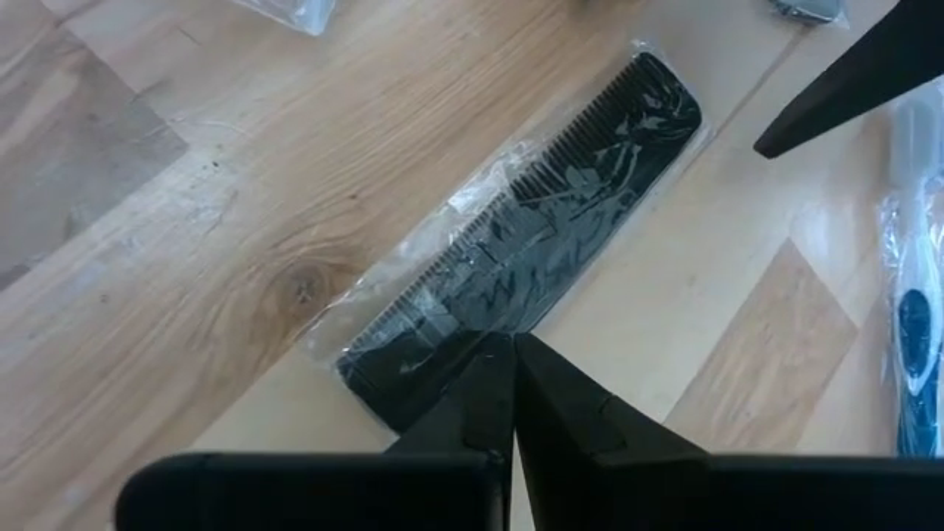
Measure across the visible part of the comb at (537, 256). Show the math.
True size ≈ 3.0 cm
Endpoints: (487, 207), (569, 287)
Size in pixels = √((569 − 487)² + (287 − 207)²) = 115 px
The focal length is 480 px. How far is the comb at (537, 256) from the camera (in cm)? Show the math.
Distance = focal length × true size / size in pixels = 480 × 3.0 / 115 = 12.5 cm
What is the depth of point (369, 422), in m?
0.105
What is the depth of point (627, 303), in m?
0.131
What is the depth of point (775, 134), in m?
0.130
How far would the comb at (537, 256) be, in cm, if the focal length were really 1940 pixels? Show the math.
Distance = focal length × true size / size in pixels = 1940 × 3.0 / 115 = 50.6 cm
